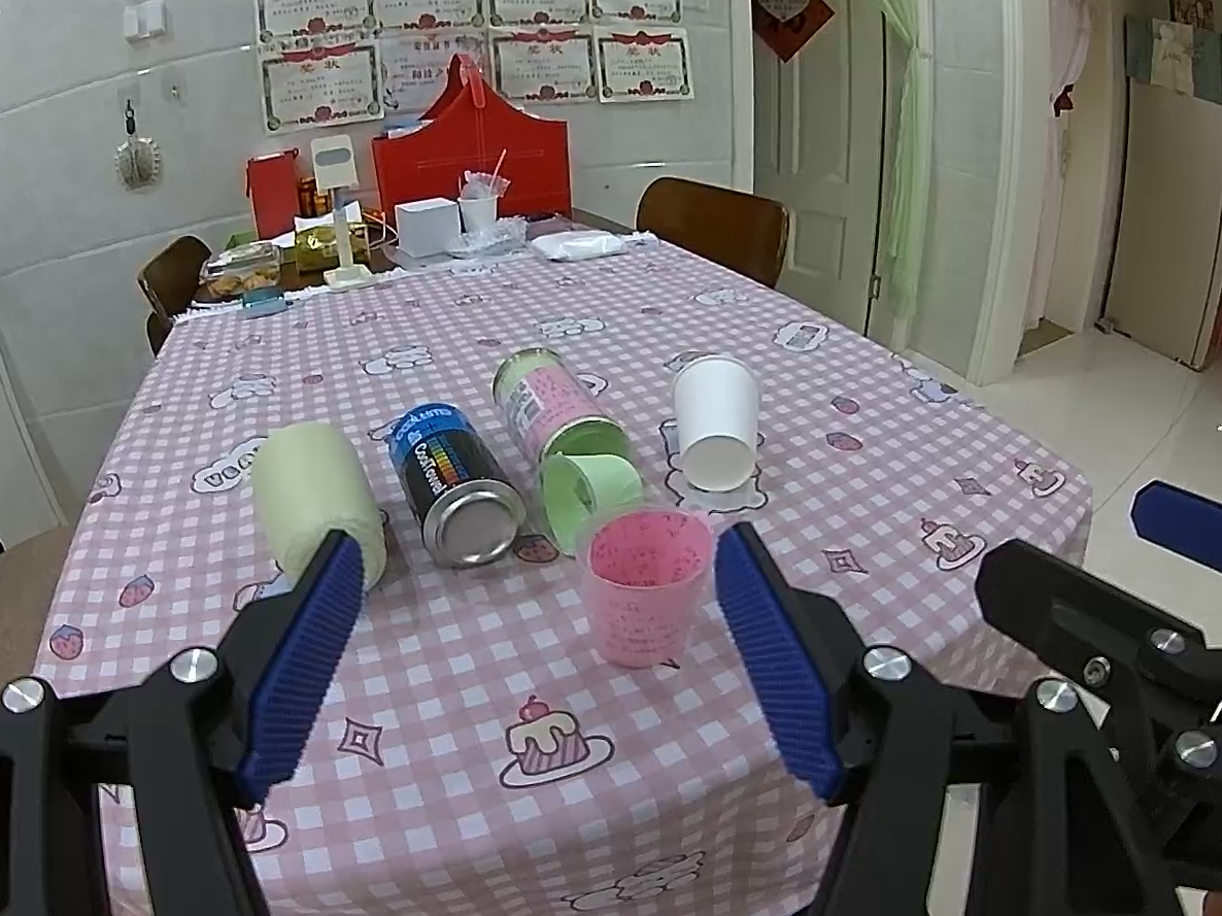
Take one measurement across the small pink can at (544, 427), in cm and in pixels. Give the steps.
Physical size ≈ 6.1 cm
Edges: (521, 448), (587, 391)
Apparent size = √((587 - 521)² + (448 - 391)²) = 87 px
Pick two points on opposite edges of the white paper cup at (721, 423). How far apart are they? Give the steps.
Physical size ≈ 5.6 cm
Edges: (678, 423), (756, 423)
Apparent size = 756 - 678 = 78 px
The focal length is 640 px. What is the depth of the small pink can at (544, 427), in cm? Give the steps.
Depth = focal length · physical size / apparent size = 640 · 6.1 / 87 = 44.9 cm
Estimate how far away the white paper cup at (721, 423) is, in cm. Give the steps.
Depth = focal length · physical size / apparent size = 640 · 5.6 / 78 = 45.9 cm
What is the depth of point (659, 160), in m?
1.632
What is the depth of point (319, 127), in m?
1.307
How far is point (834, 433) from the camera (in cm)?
49.5
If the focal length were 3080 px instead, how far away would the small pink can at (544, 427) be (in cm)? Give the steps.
Depth = focal length · physical size / apparent size = 3080 · 6.1 / 87 = 216.0 cm
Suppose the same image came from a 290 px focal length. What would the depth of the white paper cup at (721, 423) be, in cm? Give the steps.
Depth = focal length · physical size / apparent size = 290 · 5.6 / 78 = 20.8 cm
